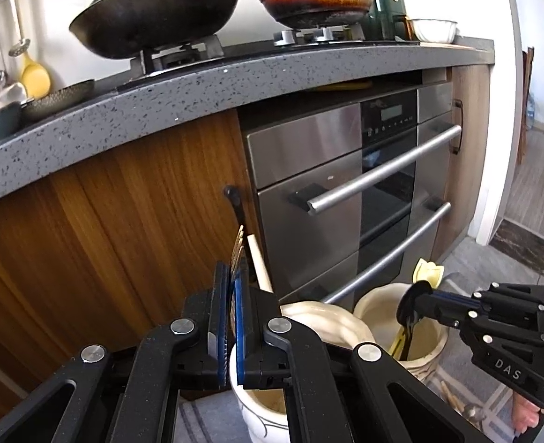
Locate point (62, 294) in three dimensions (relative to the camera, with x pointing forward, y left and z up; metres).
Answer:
(0.271, 0.245, -0.094)

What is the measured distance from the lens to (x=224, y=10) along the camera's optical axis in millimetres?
417

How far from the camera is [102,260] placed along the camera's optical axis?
0.285 meters

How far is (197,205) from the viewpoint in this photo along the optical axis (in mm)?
326

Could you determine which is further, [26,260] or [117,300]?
[117,300]

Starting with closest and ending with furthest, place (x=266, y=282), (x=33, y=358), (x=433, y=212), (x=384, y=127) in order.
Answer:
(x=266, y=282), (x=33, y=358), (x=384, y=127), (x=433, y=212)

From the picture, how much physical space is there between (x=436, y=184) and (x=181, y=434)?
754mm

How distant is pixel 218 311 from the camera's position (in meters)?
0.087

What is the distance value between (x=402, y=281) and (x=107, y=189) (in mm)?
805

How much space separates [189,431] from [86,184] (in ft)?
0.913

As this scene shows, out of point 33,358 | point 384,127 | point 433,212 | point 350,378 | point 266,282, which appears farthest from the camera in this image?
point 433,212

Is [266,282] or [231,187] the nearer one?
[266,282]

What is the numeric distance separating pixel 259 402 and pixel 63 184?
0.258 m

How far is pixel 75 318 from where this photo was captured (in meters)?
0.291

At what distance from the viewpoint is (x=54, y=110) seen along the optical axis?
0.420 metres

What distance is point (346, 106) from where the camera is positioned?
0.391 meters

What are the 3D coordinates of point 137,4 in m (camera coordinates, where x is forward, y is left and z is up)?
(0.304, 0.190, 0.322)

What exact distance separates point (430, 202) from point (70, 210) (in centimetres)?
77.5

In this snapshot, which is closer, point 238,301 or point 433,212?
point 238,301

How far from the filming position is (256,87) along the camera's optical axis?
0.274 metres

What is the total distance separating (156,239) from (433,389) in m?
0.358

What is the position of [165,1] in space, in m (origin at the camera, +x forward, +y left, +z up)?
(0.318, 0.150, 0.330)

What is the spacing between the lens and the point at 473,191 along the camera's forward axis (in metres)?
0.935
